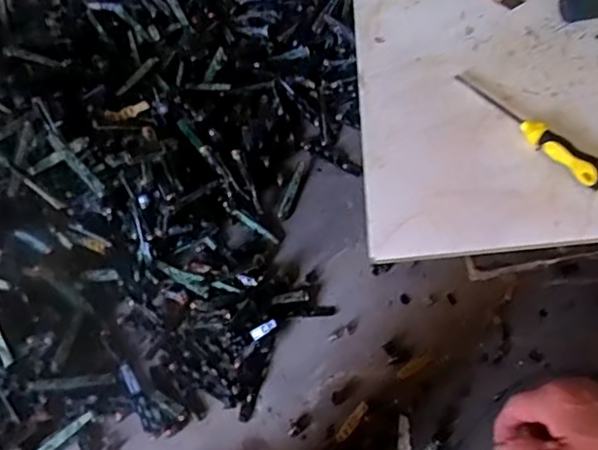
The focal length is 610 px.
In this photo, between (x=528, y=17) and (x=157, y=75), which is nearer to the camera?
(x=528, y=17)

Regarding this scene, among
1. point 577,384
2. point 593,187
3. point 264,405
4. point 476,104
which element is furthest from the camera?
point 264,405

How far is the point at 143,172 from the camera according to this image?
3.024 feet

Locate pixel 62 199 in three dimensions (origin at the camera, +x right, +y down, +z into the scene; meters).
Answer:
(-0.322, -0.037, 0.932)

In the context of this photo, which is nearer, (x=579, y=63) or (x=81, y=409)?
(x=579, y=63)

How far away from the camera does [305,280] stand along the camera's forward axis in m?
0.929

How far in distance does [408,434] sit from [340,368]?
0.423 ft

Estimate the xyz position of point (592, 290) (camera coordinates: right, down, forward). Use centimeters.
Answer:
(40.4, 9.1, 79.3)

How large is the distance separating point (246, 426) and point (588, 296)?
499 mm

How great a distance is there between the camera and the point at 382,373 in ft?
2.795

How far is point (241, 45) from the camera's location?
1067 mm

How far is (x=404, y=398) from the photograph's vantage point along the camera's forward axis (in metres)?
0.832

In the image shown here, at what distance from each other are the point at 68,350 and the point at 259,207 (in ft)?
1.067

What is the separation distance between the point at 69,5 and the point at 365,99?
87.3 cm

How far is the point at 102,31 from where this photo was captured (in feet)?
3.626

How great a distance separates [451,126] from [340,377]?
1.555 feet

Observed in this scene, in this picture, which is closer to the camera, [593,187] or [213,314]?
[593,187]

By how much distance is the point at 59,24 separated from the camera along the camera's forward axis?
1.165 metres

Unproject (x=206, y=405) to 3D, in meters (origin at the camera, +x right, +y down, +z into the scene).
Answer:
(-0.119, 0.245, 0.881)

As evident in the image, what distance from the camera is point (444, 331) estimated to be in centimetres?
85.8

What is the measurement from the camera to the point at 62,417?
2.933 ft

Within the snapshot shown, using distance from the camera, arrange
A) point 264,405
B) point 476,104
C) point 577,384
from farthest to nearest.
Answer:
point 264,405 → point 476,104 → point 577,384

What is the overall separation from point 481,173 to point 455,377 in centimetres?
43.7
